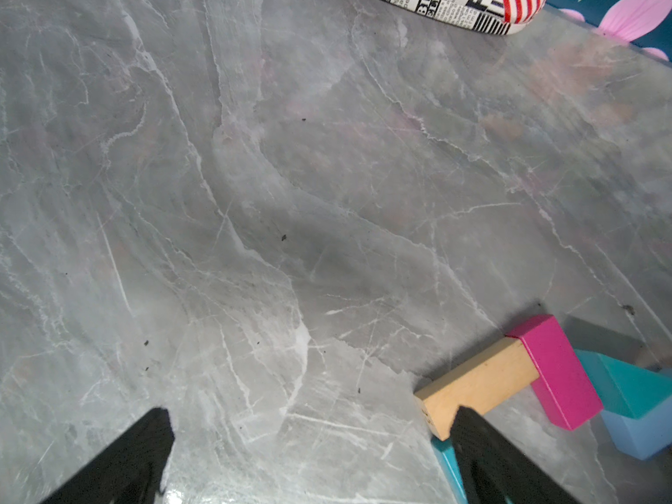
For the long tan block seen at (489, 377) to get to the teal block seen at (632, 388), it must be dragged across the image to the right.
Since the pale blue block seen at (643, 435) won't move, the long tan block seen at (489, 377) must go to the right in the image to meet it.
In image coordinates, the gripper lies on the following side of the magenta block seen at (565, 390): left.
